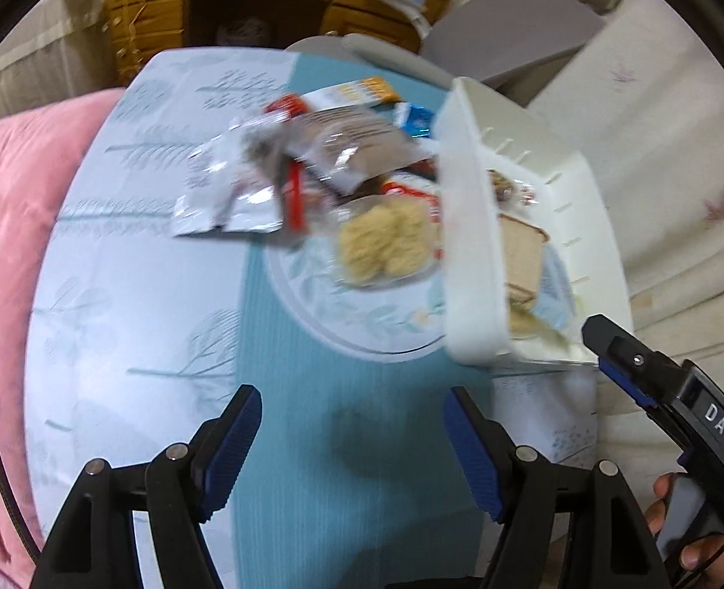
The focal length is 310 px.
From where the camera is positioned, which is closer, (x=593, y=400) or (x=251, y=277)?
(x=251, y=277)

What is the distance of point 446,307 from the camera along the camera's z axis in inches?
10.69

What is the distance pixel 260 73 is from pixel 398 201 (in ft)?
0.873

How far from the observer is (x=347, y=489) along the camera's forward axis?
0.205 meters

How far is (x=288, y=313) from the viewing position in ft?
0.762

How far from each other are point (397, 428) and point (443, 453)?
5.4 centimetres

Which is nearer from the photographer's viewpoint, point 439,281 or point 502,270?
point 502,270

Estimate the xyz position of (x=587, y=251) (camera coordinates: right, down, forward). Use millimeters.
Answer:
(314, -64, 344)

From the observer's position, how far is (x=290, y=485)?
0.632ft

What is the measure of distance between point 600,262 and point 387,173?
12.02 inches

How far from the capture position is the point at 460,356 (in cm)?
25.0

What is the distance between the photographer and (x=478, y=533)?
22.4 centimetres

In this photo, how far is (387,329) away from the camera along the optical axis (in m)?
0.255

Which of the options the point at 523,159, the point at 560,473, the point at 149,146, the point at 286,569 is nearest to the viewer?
the point at 560,473

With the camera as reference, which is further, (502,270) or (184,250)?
(184,250)

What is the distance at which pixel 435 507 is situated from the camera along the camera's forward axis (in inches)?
8.70

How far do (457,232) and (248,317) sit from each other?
191 millimetres

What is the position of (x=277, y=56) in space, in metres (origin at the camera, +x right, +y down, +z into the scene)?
(-0.112, -0.335, 0.324)

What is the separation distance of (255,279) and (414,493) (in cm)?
22.1

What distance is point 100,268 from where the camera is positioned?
0.188 metres

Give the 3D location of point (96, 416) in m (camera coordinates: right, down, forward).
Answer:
(-0.203, 0.090, 0.156)

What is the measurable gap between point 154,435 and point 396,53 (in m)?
0.565

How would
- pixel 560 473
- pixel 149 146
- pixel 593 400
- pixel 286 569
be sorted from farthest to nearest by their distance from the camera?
pixel 593 400
pixel 149 146
pixel 286 569
pixel 560 473
